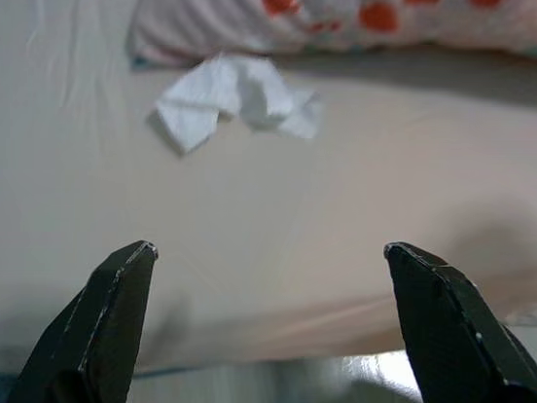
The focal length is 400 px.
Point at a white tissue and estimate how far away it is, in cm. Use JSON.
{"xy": [243, 87], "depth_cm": 33.7}
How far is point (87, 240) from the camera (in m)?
0.329
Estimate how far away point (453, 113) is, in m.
0.317
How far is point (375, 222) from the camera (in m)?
0.301
